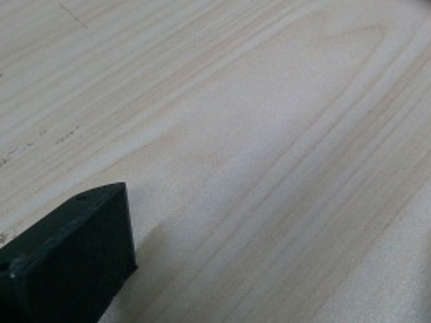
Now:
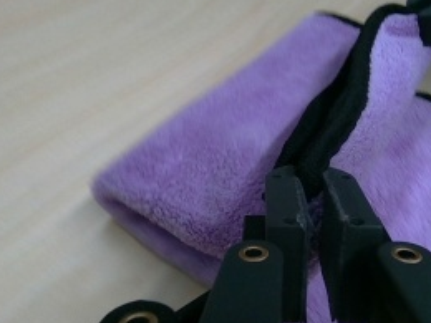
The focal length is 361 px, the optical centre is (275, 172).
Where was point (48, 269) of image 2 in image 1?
[292, 12]
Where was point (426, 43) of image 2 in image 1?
moved
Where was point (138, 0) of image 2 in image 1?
out of view
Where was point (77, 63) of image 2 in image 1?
out of view
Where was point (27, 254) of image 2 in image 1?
out of view
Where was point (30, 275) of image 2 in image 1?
[277, 15]
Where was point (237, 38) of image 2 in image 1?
out of view
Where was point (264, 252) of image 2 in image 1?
on the gripper
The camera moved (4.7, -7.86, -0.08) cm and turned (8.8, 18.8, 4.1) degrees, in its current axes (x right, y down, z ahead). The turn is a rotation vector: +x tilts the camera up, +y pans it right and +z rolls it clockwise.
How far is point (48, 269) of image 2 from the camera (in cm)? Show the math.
Same point in image 1: (292, 12)
Lens distortion: small
Without the rotation = (292, 12) rotated by (-8.8, -18.8, -4.1) degrees = (163, 73)
Shift in y = 73 - 269 = -196 px
Pixels from centre = 73 - 172 = -99 px
Depth = (focal length × move down - pixels from centre × move ahead) / shift = (361 × (-7.86) - (-99) × (-0.08)) / (-196) = (-2837.46 - 7.92) / (-196) = -2845.38 / (-196) = 14.5 cm
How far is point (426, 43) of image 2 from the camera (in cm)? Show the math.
Same point in image 1: it moved, so can't triangulate
Depth ≈ 20.6 cm
